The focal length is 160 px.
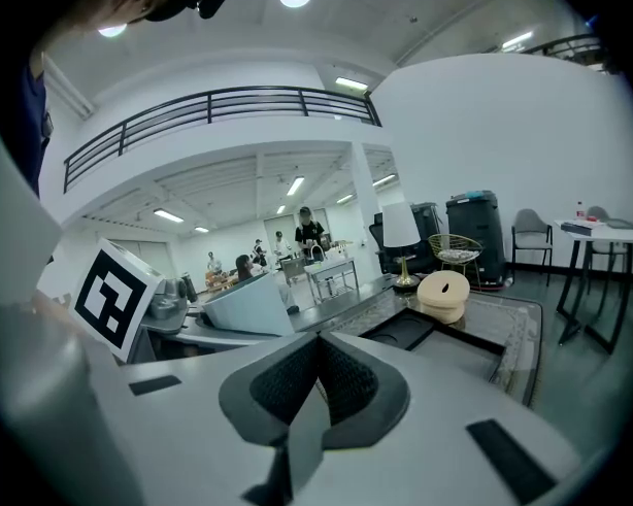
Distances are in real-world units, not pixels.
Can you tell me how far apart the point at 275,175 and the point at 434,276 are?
352.2 cm

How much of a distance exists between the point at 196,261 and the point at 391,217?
6.097 meters

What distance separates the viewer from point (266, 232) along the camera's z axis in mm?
5426

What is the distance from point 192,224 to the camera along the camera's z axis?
4.255 metres

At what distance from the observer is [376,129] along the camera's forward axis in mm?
2445

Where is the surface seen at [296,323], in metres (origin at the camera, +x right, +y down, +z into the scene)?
(-0.249, 0.866, 1.817)

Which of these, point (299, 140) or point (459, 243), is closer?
point (459, 243)

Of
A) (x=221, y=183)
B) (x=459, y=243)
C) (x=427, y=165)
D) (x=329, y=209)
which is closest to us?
(x=459, y=243)

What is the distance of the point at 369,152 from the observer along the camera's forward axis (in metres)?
3.211

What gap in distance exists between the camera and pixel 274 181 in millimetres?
3576

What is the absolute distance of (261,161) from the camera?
2364 mm

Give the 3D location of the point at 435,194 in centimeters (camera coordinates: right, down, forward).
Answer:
(192.7, -96.2, 208.9)

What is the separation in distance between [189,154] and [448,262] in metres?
3.160

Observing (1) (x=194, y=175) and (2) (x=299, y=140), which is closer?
(2) (x=299, y=140)

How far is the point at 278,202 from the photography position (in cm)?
468.0

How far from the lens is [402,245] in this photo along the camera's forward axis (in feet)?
1.882

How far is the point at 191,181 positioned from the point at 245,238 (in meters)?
3.029

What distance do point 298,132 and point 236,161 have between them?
1.206 m

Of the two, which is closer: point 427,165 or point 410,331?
point 410,331

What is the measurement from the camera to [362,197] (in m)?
2.499

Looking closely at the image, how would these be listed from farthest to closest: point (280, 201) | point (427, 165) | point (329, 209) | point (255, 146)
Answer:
point (329, 209)
point (280, 201)
point (427, 165)
point (255, 146)

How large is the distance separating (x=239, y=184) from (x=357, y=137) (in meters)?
2.650

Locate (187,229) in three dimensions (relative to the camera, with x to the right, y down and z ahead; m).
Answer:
(-4.316, -0.809, 4.318)
